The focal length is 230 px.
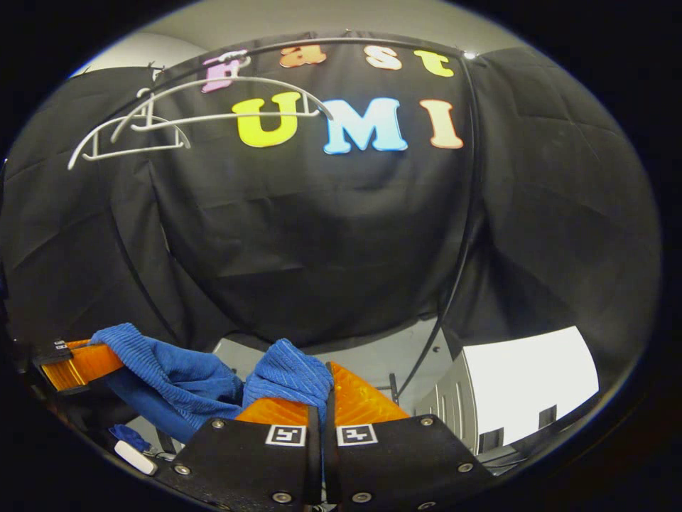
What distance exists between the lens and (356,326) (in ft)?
3.901

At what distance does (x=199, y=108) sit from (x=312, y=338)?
1.537 meters

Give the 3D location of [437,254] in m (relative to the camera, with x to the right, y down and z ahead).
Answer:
(0.501, -0.008, 1.113)

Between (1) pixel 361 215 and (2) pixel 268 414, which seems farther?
(1) pixel 361 215

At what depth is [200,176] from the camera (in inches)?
33.55

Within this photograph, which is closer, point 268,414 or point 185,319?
point 268,414

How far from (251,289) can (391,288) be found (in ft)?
2.273

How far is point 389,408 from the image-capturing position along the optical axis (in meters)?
0.082

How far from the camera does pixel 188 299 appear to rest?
0.984 metres

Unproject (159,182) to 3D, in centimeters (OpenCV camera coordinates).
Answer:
(-89.1, -43.0, 81.4)

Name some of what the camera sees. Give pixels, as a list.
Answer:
- ribbed blue cloth [178, 373]
- rail [362, 41]

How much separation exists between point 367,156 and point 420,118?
0.356 meters

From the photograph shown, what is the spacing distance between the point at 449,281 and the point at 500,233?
45.1 centimetres

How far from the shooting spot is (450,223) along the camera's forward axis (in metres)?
1.050

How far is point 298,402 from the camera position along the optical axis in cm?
8.9

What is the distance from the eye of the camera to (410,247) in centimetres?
105.0

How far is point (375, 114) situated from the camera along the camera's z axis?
0.825 meters
